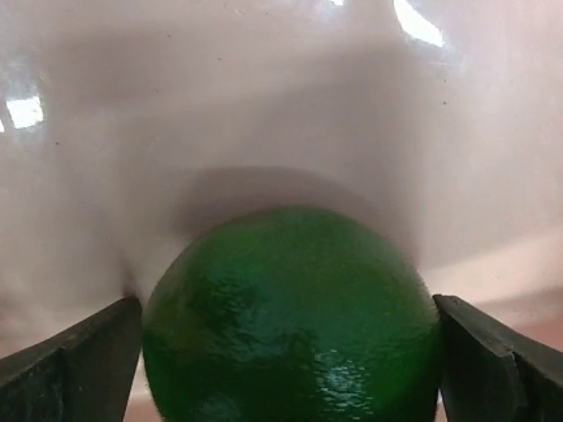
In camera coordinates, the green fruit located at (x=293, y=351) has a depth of 103 mm.
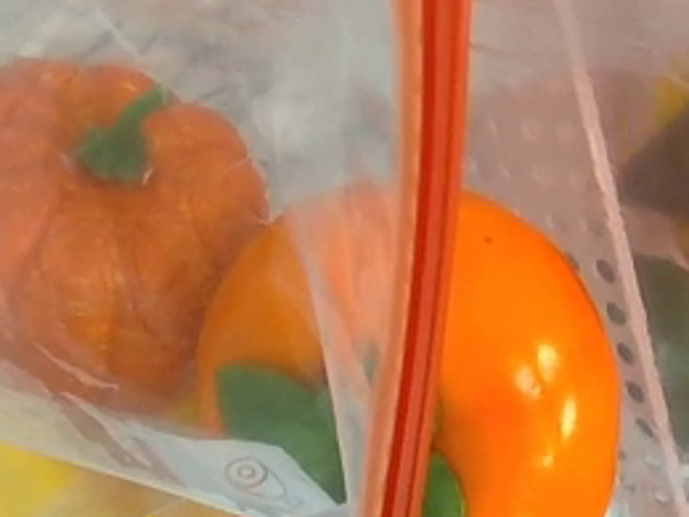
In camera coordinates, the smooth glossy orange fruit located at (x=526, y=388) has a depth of 169 mm.
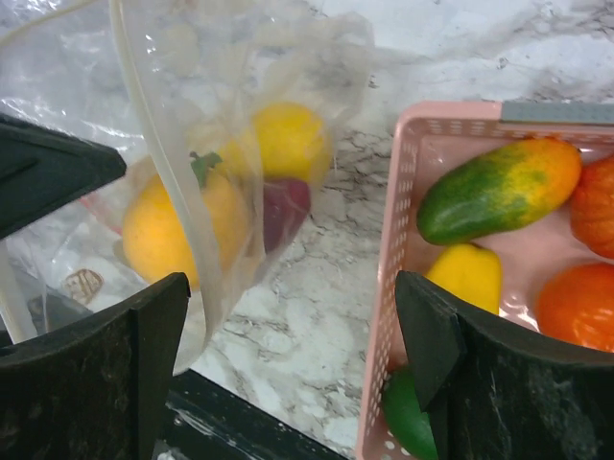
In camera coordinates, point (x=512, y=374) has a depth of 67 mm.
